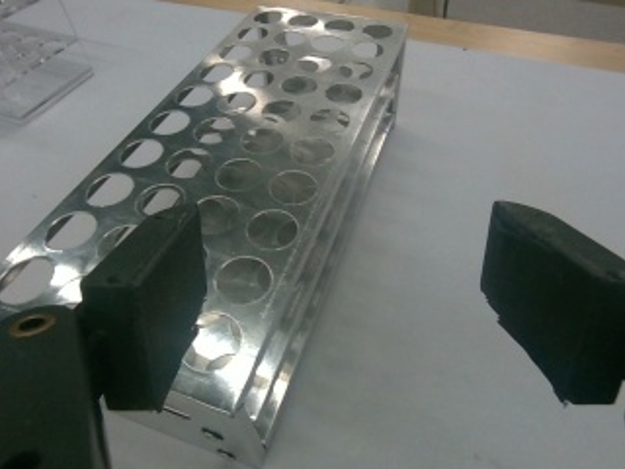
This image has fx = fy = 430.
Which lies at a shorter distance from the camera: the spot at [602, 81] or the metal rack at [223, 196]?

the metal rack at [223, 196]

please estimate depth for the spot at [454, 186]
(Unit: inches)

10.7 in

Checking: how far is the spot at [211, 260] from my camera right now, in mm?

148 mm

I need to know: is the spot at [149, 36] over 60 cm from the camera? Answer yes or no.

no

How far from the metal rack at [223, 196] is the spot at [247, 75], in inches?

3.5 in

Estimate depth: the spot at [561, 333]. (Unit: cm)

7.7 cm

